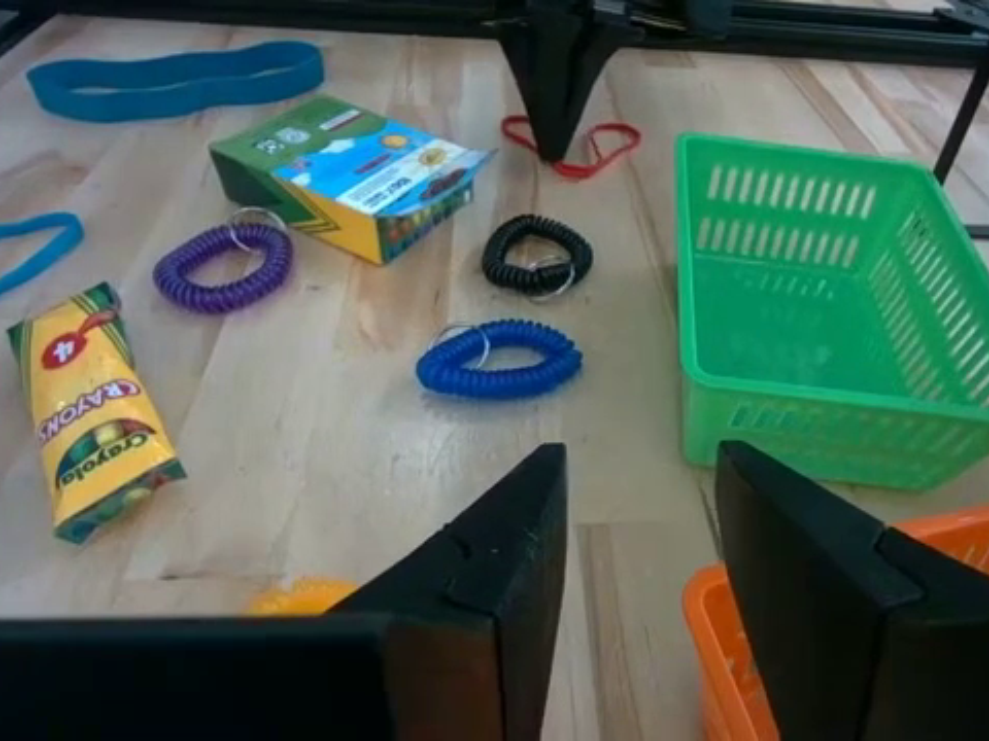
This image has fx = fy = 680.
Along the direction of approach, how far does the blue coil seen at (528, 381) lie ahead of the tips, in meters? 0.134 meters
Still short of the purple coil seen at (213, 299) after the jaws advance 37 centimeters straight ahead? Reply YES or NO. NO
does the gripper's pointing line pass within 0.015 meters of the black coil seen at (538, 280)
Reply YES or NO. NO
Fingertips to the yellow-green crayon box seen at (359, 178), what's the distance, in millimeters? 243 millimeters
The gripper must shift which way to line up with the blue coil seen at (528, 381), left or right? left
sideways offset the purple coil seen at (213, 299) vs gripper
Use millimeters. left: 161 millimeters
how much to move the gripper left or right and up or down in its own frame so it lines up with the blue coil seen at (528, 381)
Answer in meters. left: 0.035 meters, down: 0.036 meters
